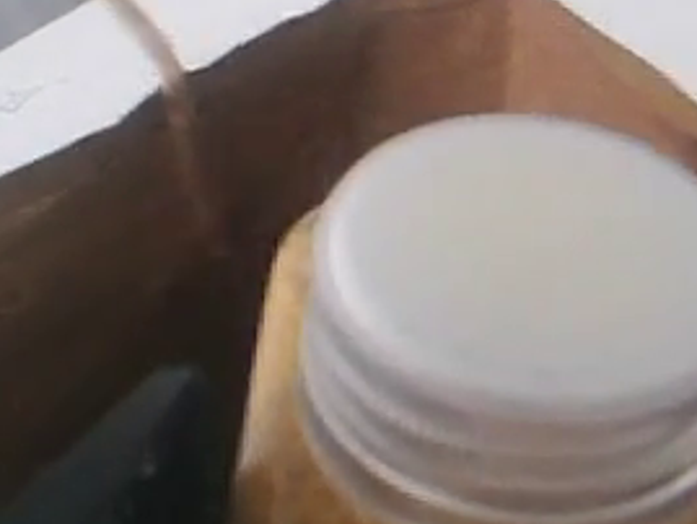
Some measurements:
Please tell me the depth of pixel (151, 348) as seen from the camera. Round it.
=> Around 26 centimeters.
Depth reading at pixel (14, 66)? Round it.
=> Roughly 63 centimeters.
How far from pixel (151, 348) is pixel (99, 29)? Round it.
=> Roughly 41 centimeters.
the depth at pixel (221, 198)? Round it.
=> I'd estimate 25 centimeters.
I want to know how far pixel (221, 198) is from pixel (200, 426). Round it.
=> The distance is about 14 centimeters.
What's the distance from my viewpoint to pixel (200, 426)? Round it.
=> It's about 11 centimeters away.
Does pixel (340, 76) fall at a range of less than 50 centimeters from the camera? Write 1 for yes and 0 for no.
=> 1
Who is nearer to the camera, pixel (99, 29) or pixel (123, 297)?
=> The nearer one is pixel (123, 297).
